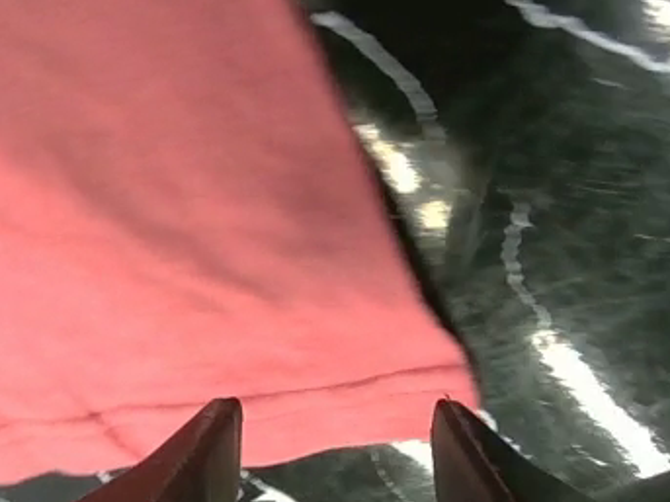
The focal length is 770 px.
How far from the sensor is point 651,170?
138 millimetres

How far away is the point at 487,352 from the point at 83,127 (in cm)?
9.6

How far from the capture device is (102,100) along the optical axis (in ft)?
0.472

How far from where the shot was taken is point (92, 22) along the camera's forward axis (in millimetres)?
135

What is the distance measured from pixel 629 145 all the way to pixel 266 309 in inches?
3.20

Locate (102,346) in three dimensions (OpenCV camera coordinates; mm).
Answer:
(-56, 23, 184)

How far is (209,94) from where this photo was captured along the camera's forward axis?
140 mm

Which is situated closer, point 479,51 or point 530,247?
point 479,51

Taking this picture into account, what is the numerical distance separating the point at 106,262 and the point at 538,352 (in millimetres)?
97

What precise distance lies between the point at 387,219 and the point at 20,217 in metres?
0.078

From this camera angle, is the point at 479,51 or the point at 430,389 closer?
the point at 479,51

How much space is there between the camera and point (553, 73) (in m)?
0.130

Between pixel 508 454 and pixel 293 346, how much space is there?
0.073 m

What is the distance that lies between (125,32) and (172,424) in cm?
10.4

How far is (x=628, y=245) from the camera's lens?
0.148 metres

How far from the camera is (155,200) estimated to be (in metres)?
0.156

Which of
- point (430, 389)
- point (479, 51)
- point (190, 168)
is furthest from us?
point (430, 389)

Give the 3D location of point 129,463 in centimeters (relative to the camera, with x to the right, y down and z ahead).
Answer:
(-5.7, 6.0, 21.0)

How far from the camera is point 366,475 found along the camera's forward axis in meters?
0.202

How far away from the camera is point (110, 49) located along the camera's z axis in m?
0.138

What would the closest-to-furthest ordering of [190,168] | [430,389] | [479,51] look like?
1. [479,51]
2. [190,168]
3. [430,389]

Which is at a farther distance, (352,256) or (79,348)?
(79,348)

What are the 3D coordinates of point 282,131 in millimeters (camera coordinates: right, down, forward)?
(-10, -22, 143)
